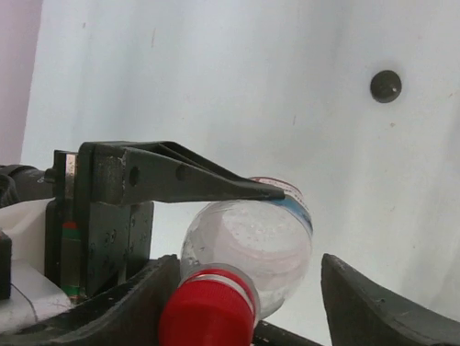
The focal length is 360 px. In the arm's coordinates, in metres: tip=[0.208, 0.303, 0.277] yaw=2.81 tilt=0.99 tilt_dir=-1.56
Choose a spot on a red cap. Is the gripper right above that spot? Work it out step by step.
Red cap: at (207, 321)
Spot straight below the gripper: (248, 263)
Offset right in the picture ≈ 0.009 m (as if seen from straight overhead; perspective puts the point's pixel left of the landing spot)
Offset up in the picture ≈ -0.014 m
Picture right, in the arm's axes = (cos(yaw), sin(yaw)) = (cos(2.81), sin(2.81)) = (-0.946, 0.326)
Picture up, in the arm's axes = (-sin(yaw), cos(yaw)) = (-0.326, -0.946)
Move = offset right · picture right + offset up · picture up = 0.009 · (-0.946, 0.326) + (-0.014) · (-0.326, -0.946) = (-0.004, 0.016) m
Target = tip + move = (0.208, 0.303) + (-0.004, 0.016) = (0.204, 0.319) m
Length of the move = √((-0.004)² + 0.016²) = 0.016 m
Lined up (within 0.02 m)? 0.016 < 0.02, so yes
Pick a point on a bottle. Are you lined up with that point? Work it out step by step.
Bottle: at (245, 248)
Spot straight below the gripper: (248, 263)
Offset right in the picture ≈ -0.012 m
Offset up in the picture ≈ 0.004 m
Picture right, in the arm's axes = (cos(yaw), sin(yaw)) = (cos(2.81), sin(2.81)) = (-0.946, 0.326)
Picture up, in the arm's axes = (-sin(yaw), cos(yaw)) = (-0.326, -0.946)
Move = offset right · picture right + offset up · picture up = -0.012 · (-0.946, 0.326) + 0.004 · (-0.326, -0.946) = (0.010, -0.008) m
Target = tip + move = (0.208, 0.303) + (0.010, -0.008) = (0.218, 0.295) m
Length of the move = √(0.010² + (-0.008)²) = 0.013 m
Lined up (within 0.02 m)? 0.013 < 0.02, so yes
